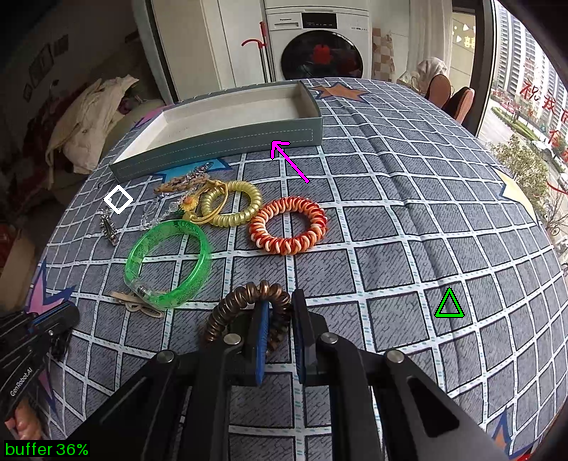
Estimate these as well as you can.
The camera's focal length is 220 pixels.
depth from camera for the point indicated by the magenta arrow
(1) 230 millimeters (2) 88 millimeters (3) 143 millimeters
(1)
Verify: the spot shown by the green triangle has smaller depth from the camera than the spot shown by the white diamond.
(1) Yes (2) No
(1)
